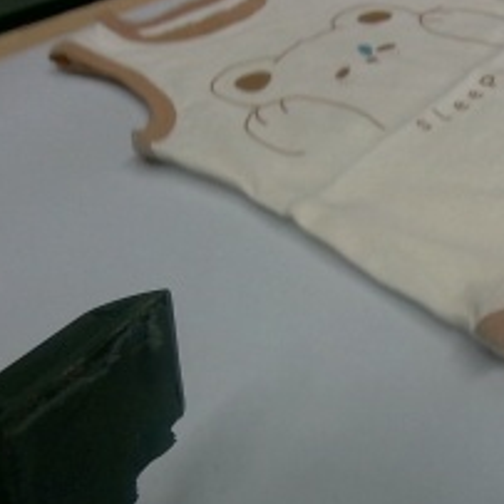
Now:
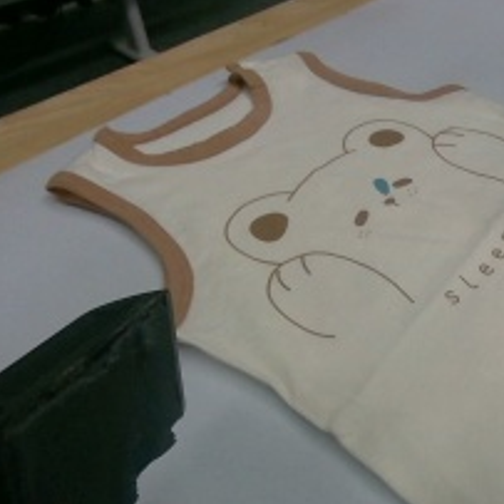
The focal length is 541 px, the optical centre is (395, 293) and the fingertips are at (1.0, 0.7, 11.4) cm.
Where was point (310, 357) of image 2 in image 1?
[277, 167]
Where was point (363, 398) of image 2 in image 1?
[324, 194]
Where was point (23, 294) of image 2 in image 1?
[21, 132]
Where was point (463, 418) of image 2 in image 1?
[421, 207]
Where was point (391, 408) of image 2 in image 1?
[350, 200]
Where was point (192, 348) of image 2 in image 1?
[167, 164]
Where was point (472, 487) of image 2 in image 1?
[425, 255]
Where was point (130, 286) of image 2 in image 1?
[117, 125]
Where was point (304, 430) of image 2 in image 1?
[264, 216]
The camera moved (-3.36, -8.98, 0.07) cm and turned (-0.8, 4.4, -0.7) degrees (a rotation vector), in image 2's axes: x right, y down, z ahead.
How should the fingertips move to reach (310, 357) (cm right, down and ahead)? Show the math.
Same point in image 1: (277, 167)
Lens distortion: small
Corrected for the turn = (277, 167) rotated by (0.8, -4.4, 0.7) degrees = (234, 155)
Parallax in y = 155 - 357 = -202 px
Pixels from centre = 155 - 293 = -138 px
Depth = (focal length * move down - pixels from centre * move ahead) / parallax = (541 * (-8.98) - (-138) * 0.07) / (-202) = (-4858.18 - (-9.66)) / (-202) = -4848.52 / (-202) = 24.0 cm
Right of the camera = (x - centre x) * depth / focal length = (310 - 395) * 24.0 / 541 = -3.8 cm
Down from the camera = (y - centre y) * depth / focal length = (357 - 293) * 24.0 / 541 = 2.8 cm
From the fingertips = (right, down, depth) - fingertips = (-3.8, 2.8, 24.0) - (1.0, 0.7, 11.4) = (-4.8, 2.1, 12.6) cm
Is that point where the fingertips would close? no
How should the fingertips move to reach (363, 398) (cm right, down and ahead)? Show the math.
Same point in image 1: (324, 194)
Lens distortion: small
Corrected for the turn = (324, 194) rotated by (0.8, -4.4, 0.7) degrees = (282, 184)
Parallax in y = 184 - 398 = -214 px
Pixels from centre = 184 - 293 = -109 px
Depth = (focal length * move down - pixels from centre * move ahead) / parallax = (541 * (-8.98) - (-109) * 0.07) / (-214) = (-4858.18 - (-7.63)) / (-214) = -4850.55 / (-214) = 22.7 cm
Right of the camera = (x - centre x) * depth / focal length = (363 - 395) * 22.7 / 541 = -1.3 cm
Down from the camera = (y - centre y) * depth / focal length = (398 - 293) * 22.7 / 541 = 4.4 cm
From the fingertips = (right, down, depth) - fingertips = (-1.3, 4.4, 22.7) - (1.0, 0.7, 11.4) = (-2.3, 3.7, 11.3) cm
Is that point where the fingertips would close? no
